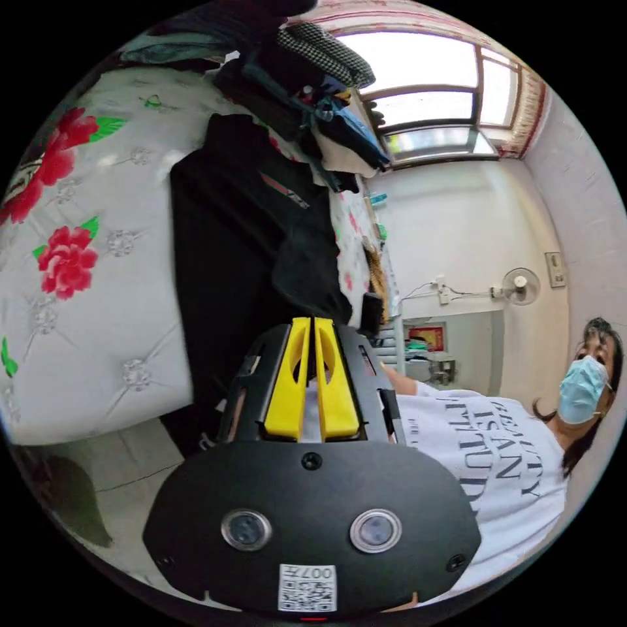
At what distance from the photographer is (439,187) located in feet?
5.67

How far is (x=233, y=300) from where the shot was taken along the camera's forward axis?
0.930ft

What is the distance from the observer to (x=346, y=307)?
63.7 centimetres

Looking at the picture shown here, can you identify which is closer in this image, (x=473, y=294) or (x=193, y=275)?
(x=193, y=275)

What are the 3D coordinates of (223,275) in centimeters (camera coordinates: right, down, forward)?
(-14.7, -7.0, 27.1)

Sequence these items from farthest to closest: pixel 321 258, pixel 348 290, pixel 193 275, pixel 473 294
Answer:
1. pixel 473 294
2. pixel 348 290
3. pixel 321 258
4. pixel 193 275

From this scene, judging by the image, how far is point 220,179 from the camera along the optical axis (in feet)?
0.81

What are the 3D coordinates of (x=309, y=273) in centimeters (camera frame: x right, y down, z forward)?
(-1.5, -11.6, 46.1)

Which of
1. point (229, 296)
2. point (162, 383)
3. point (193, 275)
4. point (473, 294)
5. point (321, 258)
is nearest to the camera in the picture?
point (162, 383)

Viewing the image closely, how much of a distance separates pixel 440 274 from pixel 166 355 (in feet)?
8.61

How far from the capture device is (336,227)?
796mm

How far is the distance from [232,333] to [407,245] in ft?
8.37

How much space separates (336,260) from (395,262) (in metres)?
2.01

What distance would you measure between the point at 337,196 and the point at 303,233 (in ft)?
2.13

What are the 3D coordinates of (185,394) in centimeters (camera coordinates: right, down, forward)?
(-17.3, 10.1, 19.6)

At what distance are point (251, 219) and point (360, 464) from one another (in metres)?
0.39

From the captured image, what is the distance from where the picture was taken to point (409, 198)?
79.05 inches

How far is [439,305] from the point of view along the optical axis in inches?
81.19

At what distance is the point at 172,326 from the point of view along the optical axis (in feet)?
0.63

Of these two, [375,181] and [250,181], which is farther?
[375,181]

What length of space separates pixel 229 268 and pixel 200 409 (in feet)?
0.75

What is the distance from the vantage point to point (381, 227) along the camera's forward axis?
2.17 meters

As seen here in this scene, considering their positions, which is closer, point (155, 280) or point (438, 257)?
point (155, 280)
